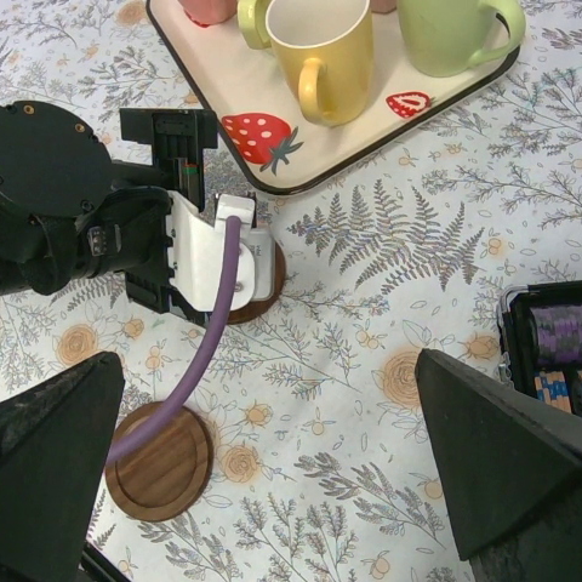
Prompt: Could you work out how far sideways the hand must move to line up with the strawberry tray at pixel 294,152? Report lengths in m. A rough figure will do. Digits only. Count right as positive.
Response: 0.02

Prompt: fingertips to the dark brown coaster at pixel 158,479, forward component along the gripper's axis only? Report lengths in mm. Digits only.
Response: 68

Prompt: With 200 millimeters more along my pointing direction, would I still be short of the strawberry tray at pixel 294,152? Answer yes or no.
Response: Yes

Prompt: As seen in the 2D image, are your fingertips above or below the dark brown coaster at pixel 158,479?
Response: Above

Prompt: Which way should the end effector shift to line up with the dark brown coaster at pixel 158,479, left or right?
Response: left

